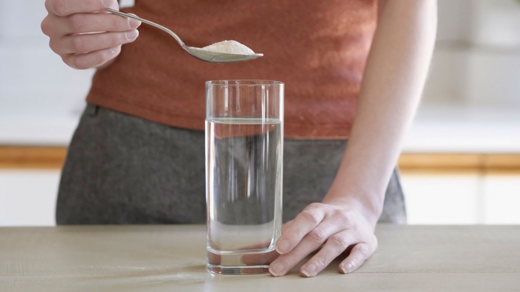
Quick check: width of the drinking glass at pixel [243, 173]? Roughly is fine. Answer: 6 cm.
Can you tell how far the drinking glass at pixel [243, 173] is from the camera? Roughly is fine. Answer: 72 cm.
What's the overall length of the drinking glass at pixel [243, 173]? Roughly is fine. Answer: 15 cm.
